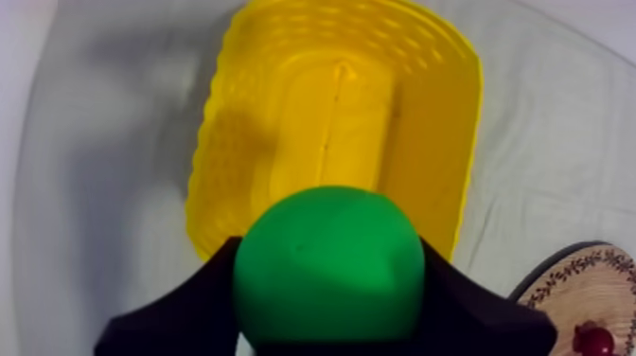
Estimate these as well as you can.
Question: How far from the camera would you say the yellow basket at (341, 123) is in centimeters? Leave out the unit.
Answer: 34.8

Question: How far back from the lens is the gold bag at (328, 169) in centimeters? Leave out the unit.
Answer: No gold bag in this image.

Question: Find the distance between the red fruit and the camera. (Unit: centimeters) Leave out the unit.
Answer: 34.7

